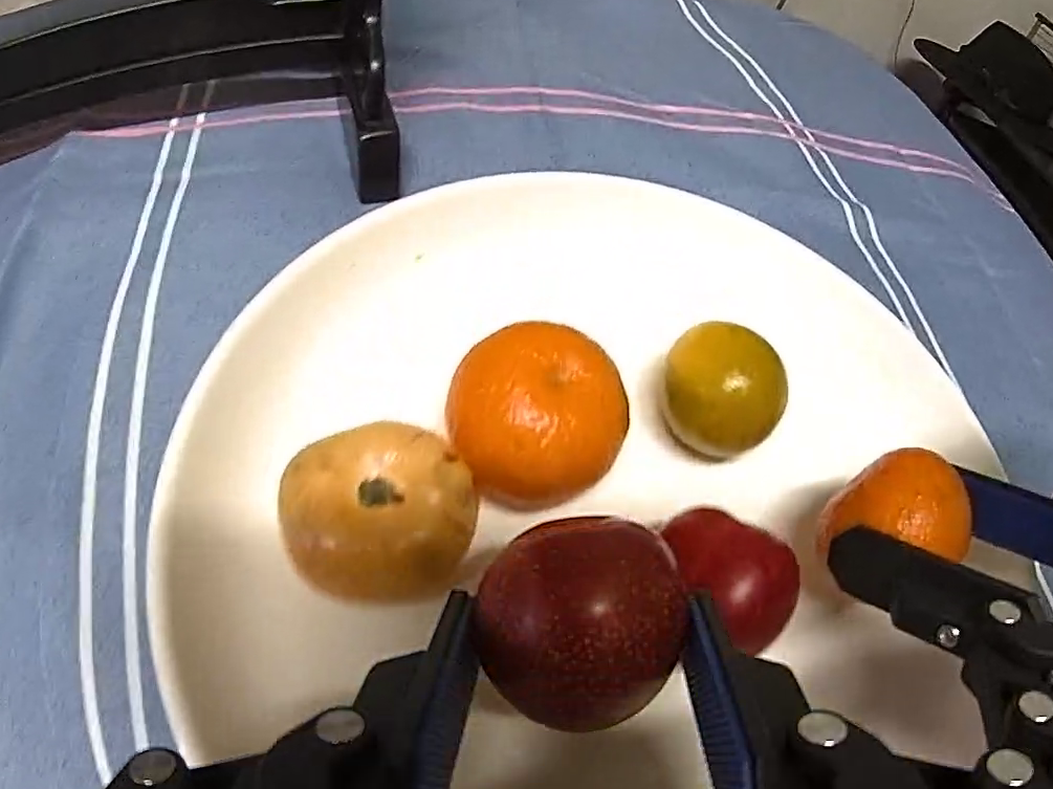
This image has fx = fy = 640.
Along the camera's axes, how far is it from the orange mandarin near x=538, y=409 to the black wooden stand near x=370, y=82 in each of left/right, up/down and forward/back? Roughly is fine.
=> left 0.07 m, then up 0.13 m, then forward 0.06 m
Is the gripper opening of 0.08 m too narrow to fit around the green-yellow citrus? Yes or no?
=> no
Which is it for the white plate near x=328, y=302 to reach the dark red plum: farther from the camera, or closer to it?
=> closer
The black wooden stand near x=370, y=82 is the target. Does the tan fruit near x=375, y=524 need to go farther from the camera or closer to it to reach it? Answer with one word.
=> farther
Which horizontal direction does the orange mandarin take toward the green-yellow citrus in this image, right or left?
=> right
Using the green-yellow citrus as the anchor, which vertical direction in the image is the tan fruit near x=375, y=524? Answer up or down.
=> down
